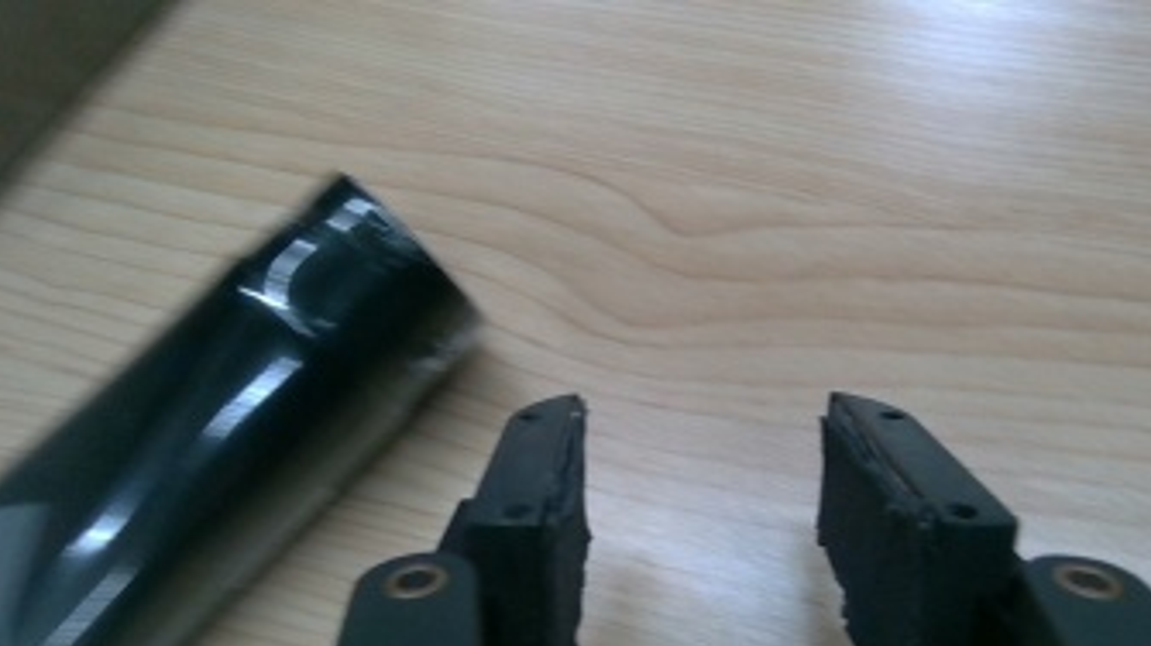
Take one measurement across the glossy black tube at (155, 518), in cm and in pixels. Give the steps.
True size: about 3.7 cm
Edges: (65, 419), (225, 595)
Size in the image = sqrt((225 - 65)^2 + (595 - 419)^2) = 238 px
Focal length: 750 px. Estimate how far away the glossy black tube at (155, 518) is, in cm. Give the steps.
Depth = focal length * true size / size in the image = 750 * 3.7 / 238 = 11.7 cm
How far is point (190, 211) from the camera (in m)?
0.182
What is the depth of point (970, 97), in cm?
16.8
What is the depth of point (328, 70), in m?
0.202
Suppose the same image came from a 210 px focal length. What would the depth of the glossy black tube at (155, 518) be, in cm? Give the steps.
Depth = focal length * true size / size in the image = 210 * 3.7 / 238 = 3.3 cm
